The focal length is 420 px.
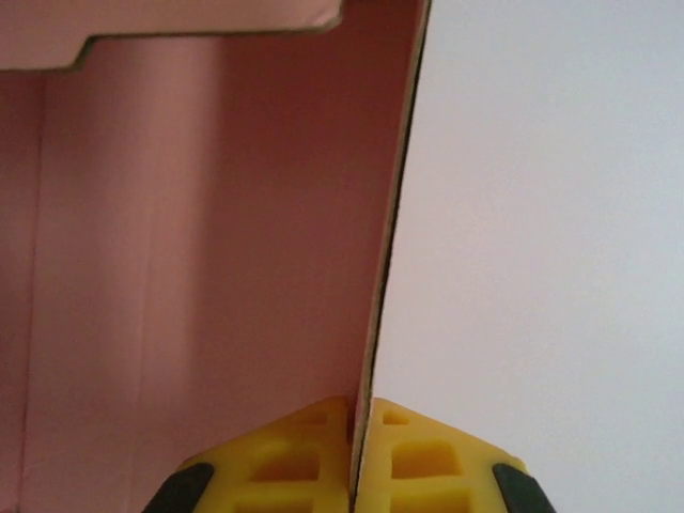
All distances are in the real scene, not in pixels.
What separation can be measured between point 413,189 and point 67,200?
429 mm

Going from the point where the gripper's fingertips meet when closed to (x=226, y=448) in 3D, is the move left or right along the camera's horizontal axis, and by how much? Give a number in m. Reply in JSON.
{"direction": "left", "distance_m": 0.020}

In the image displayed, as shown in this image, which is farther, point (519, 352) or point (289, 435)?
point (519, 352)

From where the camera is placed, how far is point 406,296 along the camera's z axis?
1.758 feet

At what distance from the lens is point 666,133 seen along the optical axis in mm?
419

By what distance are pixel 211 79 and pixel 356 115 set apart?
0.039m

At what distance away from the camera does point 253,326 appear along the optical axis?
10.8cm

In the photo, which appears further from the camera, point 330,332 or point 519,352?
point 519,352

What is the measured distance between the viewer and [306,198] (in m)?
0.104

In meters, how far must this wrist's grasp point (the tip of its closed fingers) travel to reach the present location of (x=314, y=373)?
0.016

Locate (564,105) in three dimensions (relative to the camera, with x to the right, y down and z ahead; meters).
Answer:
(0.235, -0.161, 0.442)

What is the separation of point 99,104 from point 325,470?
106 mm

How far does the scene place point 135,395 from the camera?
0.116m

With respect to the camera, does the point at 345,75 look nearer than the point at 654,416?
Yes

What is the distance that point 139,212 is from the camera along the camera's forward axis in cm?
11.2

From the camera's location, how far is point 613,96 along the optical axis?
16.81 inches

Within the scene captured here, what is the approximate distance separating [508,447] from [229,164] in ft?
1.839

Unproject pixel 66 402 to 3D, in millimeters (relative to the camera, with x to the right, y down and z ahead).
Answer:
(-80, 42, 119)

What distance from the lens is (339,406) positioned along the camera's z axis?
84 millimetres

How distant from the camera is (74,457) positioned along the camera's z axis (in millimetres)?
120

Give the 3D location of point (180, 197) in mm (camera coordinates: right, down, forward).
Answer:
(-43, -16, 110)

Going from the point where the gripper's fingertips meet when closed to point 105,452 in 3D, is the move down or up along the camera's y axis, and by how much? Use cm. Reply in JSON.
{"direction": "down", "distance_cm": 2.1}

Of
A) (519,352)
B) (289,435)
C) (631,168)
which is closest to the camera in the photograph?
(289,435)

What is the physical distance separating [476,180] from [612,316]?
0.218 meters

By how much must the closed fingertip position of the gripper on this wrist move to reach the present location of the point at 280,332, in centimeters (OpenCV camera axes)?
(-1.7, -1.6, 1.3)

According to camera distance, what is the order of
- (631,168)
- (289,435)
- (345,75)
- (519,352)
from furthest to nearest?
(519,352), (631,168), (345,75), (289,435)

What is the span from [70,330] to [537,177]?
18.37 inches
